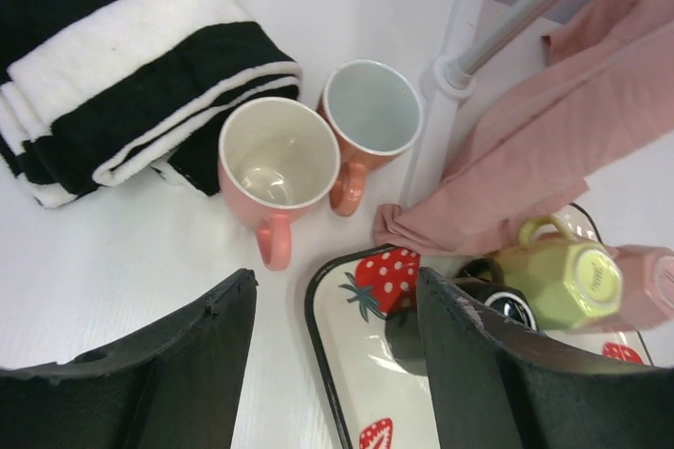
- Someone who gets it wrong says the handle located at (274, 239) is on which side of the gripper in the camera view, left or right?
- right
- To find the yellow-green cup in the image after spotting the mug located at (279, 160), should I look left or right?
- right
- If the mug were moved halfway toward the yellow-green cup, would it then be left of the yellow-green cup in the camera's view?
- yes
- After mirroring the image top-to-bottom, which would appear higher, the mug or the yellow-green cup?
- the yellow-green cup
